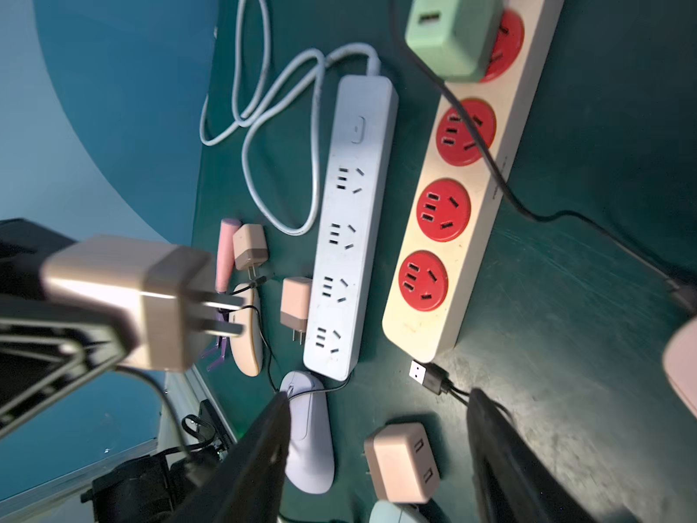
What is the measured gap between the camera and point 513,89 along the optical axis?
0.455 ft

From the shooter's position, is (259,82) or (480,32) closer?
(480,32)

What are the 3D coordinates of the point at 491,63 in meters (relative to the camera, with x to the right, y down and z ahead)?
(0.076, -0.098, 0.145)

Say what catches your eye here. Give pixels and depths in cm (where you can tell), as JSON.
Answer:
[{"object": "small pinkish-beige adapter", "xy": [134, 298], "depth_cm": 9.3}, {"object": "white power strip", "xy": [360, 203], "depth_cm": 21.8}, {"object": "dark green desk", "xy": [633, 136], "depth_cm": 13.0}, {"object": "black cable", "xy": [542, 219]}, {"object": "loose USB plug", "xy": [421, 374], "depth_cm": 21.7}, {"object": "mint-green adapter", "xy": [451, 41], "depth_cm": 12.6}]

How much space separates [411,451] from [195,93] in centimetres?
59.8

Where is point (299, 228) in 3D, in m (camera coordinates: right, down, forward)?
(-0.052, -0.035, 0.326)

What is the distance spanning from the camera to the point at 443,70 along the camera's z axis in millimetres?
146

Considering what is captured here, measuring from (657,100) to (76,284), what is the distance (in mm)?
240

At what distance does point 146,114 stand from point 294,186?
35.8cm

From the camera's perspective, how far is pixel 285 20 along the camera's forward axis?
33.7 centimetres

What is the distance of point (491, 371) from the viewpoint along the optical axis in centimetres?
18.5

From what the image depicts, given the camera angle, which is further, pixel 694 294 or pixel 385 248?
pixel 385 248

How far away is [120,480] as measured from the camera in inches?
14.78

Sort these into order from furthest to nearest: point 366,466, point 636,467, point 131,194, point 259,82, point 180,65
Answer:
point 131,194 → point 180,65 → point 259,82 → point 366,466 → point 636,467

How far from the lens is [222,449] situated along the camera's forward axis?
1.497 ft

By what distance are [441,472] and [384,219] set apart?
0.591 ft

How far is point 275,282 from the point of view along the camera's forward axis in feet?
1.200

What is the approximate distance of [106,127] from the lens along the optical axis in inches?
19.25
